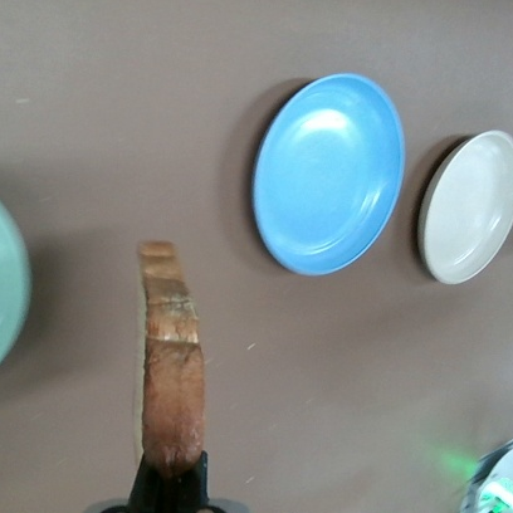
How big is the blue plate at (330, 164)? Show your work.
Real span ≈ 19.7 cm
Opposite edges: (329, 77), (329, 272)
Span in pixels = 272 - 77 = 195 px
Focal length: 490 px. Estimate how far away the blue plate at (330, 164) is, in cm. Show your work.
Distance = focal length * real span / span in pixels = 490 * 19.7 / 195 = 49.5 cm
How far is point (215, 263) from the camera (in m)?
0.481
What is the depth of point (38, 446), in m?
0.448
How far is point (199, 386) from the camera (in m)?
0.136
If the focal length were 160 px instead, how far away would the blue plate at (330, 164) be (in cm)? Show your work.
Distance = focal length * real span / span in pixels = 160 * 19.7 / 195 = 16.2 cm
